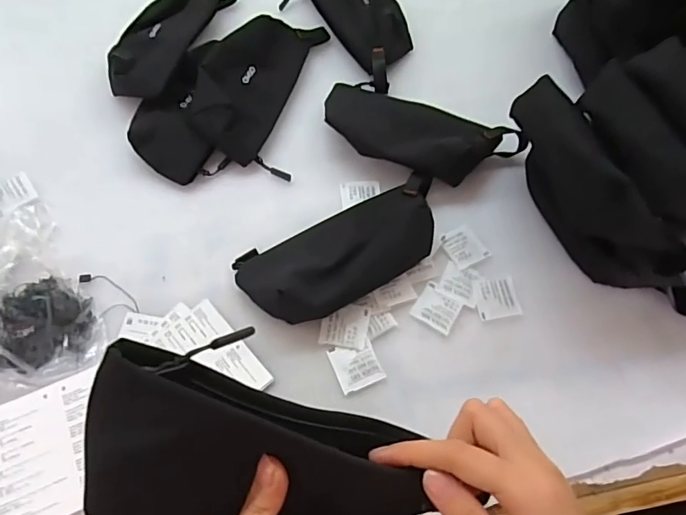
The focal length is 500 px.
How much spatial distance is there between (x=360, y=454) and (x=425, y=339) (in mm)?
197

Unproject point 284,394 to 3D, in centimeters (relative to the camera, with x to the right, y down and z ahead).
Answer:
(-5.0, 11.8, 42.9)

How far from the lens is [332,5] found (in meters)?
0.635

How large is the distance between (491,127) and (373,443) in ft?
1.279

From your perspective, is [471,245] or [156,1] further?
[156,1]

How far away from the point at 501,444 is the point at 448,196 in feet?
1.027

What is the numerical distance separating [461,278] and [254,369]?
0.694 feet

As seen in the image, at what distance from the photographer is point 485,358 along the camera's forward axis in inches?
17.80

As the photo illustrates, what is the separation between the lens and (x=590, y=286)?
0.477 meters

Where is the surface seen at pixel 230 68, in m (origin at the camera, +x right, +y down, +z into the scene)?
(-0.126, -0.213, 0.556)

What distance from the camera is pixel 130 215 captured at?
1.686 feet

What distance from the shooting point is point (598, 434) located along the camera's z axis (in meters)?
0.427

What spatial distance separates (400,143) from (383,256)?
13.5cm

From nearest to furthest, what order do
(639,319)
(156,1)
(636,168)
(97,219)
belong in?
(636,168) → (639,319) → (97,219) → (156,1)

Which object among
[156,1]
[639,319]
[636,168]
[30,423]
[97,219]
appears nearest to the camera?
[30,423]

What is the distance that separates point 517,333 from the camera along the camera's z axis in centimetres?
46.2

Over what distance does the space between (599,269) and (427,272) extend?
159 millimetres

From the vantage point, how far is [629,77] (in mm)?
439

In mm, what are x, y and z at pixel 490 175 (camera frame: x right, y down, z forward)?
(161, -90, 543)

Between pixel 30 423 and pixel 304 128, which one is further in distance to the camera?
pixel 304 128

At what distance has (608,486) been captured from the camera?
40.6 cm

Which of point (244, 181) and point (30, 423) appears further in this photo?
point (244, 181)

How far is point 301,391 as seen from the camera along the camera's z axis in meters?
0.431
